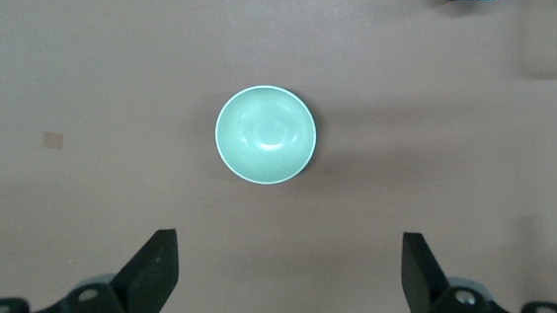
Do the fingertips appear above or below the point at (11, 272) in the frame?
above
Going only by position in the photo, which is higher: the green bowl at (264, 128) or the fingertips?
the green bowl at (264, 128)
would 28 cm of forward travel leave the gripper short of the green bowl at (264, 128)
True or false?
true
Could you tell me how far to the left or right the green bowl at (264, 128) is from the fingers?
6.6 cm to the left
